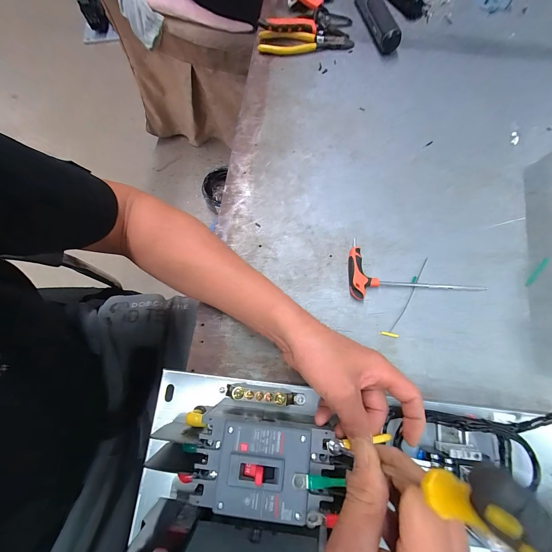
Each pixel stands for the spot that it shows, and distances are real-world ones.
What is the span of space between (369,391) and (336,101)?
45.5cm

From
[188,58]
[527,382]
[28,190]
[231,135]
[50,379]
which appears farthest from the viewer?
[231,135]

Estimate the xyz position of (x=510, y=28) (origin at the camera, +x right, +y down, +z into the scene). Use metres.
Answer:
(0.435, -0.459, 0.490)

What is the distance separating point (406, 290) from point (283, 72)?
411mm

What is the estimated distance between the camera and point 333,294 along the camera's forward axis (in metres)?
0.36

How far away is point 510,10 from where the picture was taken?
0.51m

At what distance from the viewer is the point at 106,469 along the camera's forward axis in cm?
37.0

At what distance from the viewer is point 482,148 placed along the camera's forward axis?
430 millimetres

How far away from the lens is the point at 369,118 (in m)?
0.44

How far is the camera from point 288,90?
1.475ft

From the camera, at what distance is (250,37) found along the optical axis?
0.73 meters

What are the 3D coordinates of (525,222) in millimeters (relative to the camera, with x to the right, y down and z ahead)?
(367, -78, 390)

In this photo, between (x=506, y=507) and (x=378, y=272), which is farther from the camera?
(x=378, y=272)

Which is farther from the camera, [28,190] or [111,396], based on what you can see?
[111,396]

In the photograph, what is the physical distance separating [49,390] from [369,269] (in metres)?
0.47

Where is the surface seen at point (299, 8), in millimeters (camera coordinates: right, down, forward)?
(44, -499, 493)

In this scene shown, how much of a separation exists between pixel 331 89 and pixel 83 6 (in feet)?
4.90

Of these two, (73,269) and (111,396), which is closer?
(111,396)

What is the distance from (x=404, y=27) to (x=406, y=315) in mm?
547

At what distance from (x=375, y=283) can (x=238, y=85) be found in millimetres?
816

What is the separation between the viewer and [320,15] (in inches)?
18.77

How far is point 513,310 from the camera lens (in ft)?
1.17

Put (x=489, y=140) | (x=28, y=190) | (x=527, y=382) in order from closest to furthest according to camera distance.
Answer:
(x=28, y=190), (x=527, y=382), (x=489, y=140)
